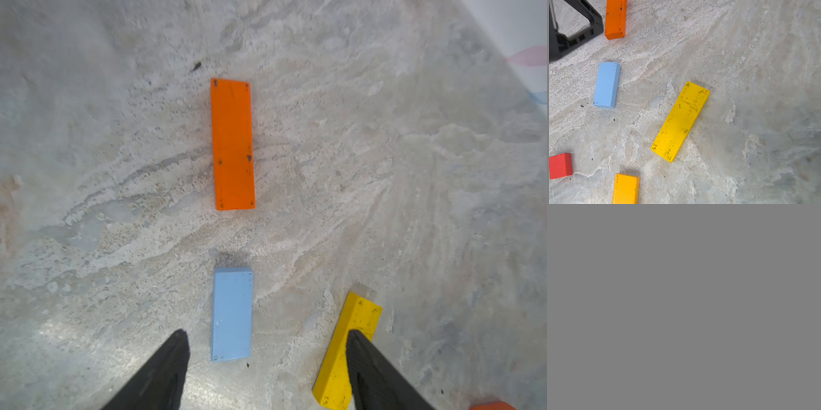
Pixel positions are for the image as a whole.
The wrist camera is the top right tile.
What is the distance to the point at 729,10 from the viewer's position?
0.281 meters

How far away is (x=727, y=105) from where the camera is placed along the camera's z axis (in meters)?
0.249

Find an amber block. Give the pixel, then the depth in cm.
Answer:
(624, 202), 20.8 cm

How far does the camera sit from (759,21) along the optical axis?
0.274 m

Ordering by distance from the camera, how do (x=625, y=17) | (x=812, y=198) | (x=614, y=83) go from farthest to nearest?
1. (x=625, y=17)
2. (x=614, y=83)
3. (x=812, y=198)

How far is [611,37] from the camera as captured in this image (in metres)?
0.278

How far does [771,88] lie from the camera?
253 mm

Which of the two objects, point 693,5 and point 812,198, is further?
point 693,5

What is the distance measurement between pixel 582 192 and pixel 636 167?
0.086 m

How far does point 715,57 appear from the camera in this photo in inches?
10.46

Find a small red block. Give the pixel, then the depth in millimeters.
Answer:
[560, 165], 222 millimeters

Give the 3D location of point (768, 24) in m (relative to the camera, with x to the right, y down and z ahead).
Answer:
(0.092, -0.084, 0.273)

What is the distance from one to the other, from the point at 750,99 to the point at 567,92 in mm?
255

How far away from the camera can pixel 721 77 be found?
25.8 centimetres

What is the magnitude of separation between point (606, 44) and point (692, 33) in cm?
12.7

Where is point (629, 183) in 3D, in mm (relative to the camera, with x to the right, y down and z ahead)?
(-66, 92, 213)

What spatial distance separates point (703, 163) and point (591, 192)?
15.1 centimetres

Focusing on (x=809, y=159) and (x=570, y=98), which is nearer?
(x=809, y=159)

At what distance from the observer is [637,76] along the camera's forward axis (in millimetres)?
265
